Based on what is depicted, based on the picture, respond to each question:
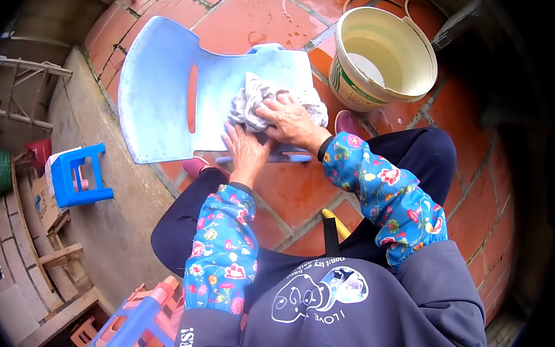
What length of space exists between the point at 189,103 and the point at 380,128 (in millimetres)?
670

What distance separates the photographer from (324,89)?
0.68 m

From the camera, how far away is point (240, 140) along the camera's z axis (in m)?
0.45

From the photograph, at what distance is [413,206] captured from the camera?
0.687 feet

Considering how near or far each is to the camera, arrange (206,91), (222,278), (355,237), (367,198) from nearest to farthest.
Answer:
(222,278), (367,198), (355,237), (206,91)

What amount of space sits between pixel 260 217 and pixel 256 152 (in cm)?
39.2

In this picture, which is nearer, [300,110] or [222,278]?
[222,278]

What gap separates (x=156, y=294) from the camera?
0.57 m

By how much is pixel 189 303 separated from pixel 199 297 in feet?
0.07

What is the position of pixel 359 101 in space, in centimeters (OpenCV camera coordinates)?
(25.9, -22.5, 54.0)

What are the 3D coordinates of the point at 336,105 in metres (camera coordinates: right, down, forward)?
(0.226, -0.258, 0.689)

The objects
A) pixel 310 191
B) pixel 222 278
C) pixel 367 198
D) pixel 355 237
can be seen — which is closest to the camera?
pixel 222 278

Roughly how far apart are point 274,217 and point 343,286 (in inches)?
21.90

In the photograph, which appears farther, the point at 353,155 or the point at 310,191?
the point at 310,191

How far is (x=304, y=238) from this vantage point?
755 mm

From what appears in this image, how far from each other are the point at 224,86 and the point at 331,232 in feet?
1.50

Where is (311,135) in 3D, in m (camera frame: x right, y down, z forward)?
(0.066, -0.072, 0.366)

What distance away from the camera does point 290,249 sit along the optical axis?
76.5cm

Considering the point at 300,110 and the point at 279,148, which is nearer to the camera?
the point at 300,110

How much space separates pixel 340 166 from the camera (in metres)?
0.33

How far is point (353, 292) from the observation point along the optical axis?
19.5 cm

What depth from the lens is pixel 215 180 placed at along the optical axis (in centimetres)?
58.7

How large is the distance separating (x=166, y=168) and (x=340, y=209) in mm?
779
